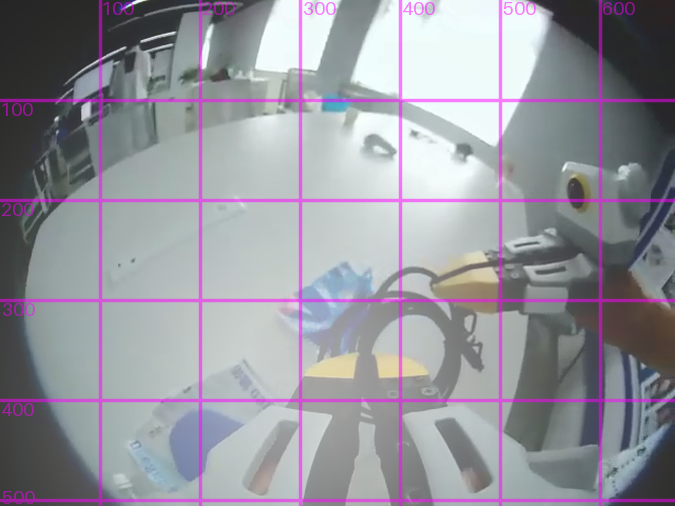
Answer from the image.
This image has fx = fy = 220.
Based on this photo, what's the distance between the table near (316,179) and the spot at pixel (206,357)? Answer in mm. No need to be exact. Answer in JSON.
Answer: {"estimate_mm": 434}
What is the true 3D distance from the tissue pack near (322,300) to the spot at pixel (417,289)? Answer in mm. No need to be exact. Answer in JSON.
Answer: {"estimate_mm": 161}
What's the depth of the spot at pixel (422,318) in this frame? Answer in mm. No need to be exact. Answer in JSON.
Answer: {"estimate_mm": 318}
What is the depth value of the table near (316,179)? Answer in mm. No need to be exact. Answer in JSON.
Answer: {"estimate_mm": 498}
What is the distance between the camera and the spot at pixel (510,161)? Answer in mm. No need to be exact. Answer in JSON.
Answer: {"estimate_mm": 1076}
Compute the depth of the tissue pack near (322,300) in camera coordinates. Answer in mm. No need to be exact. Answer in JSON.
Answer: {"estimate_mm": 280}
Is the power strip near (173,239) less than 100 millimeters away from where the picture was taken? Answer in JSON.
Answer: {"estimate": false}
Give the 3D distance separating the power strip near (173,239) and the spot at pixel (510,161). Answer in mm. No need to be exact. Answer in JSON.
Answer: {"estimate_mm": 1614}
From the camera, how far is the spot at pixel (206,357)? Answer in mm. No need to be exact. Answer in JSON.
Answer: {"estimate_mm": 196}
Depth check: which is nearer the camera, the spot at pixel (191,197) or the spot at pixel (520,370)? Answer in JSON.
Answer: {"estimate": "spot at pixel (520,370)"}
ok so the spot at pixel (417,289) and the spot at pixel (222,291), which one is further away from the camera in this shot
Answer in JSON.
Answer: {"estimate": "spot at pixel (417,289)"}
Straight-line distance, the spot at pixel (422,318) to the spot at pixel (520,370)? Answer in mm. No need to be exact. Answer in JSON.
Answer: {"estimate_mm": 230}
